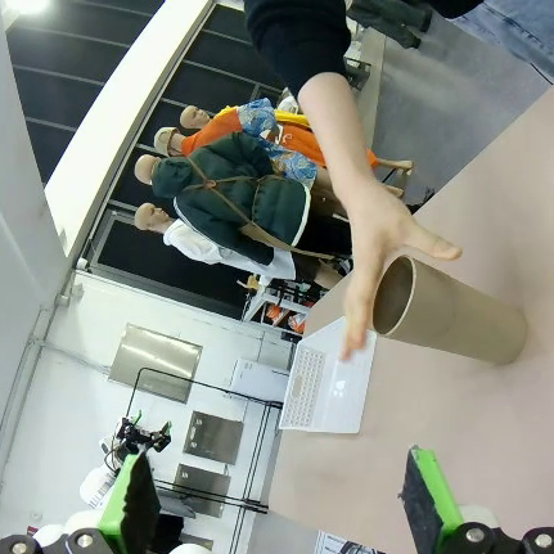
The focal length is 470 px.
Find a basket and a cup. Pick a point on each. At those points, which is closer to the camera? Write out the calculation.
Basket: at (306, 386), depth ≈ 106.6 cm
Cup: at (455, 319), depth ≈ 43.8 cm
Depths: 43.8 < 106.6
Answer: cup
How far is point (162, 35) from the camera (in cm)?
465.9
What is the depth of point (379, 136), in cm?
391.9
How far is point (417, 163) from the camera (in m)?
2.947
